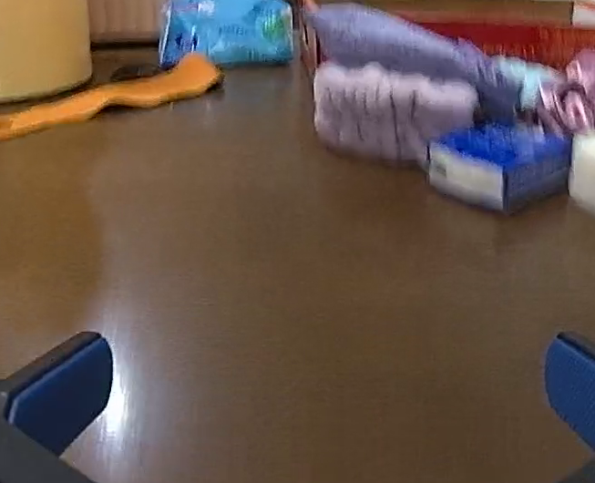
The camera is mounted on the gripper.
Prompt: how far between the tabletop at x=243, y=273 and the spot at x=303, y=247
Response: About 1.4 inches apart.

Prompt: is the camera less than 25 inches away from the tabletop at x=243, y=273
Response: Yes

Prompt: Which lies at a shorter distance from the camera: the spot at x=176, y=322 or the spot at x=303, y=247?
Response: That's the spot at x=176, y=322.

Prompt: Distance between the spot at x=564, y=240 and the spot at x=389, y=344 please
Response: Around 4.9 inches.

